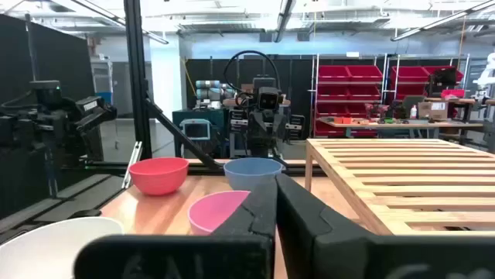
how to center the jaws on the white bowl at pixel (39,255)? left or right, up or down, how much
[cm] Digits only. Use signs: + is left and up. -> (30, -21)
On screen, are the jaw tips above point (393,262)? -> yes
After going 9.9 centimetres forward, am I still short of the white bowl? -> yes
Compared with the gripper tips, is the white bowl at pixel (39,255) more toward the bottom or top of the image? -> bottom
